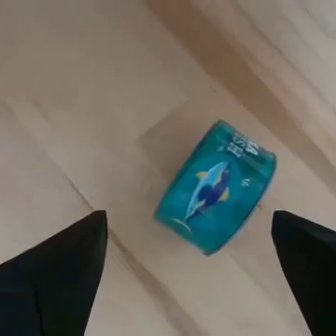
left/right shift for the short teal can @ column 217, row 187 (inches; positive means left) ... -0.5
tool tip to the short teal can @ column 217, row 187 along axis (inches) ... 1.0
